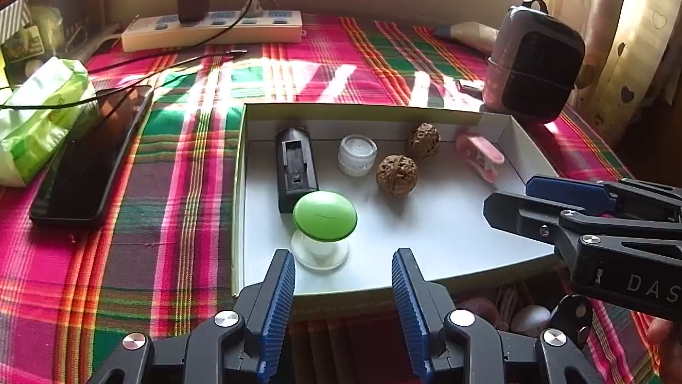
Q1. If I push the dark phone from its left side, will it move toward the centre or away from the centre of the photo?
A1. Toward the centre

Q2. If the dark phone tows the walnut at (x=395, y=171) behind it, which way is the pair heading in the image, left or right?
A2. Left

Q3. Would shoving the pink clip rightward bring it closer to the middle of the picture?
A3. No

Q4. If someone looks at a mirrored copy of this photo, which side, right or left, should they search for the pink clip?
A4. Left

